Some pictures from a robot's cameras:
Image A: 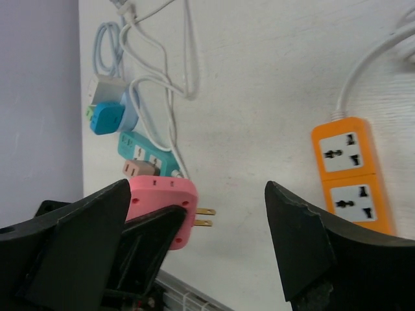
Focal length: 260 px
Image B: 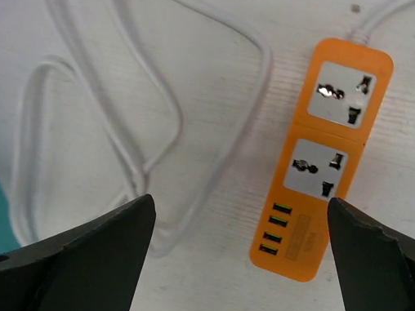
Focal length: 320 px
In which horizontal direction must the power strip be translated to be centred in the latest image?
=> Left.
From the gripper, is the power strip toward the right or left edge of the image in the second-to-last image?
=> Right.
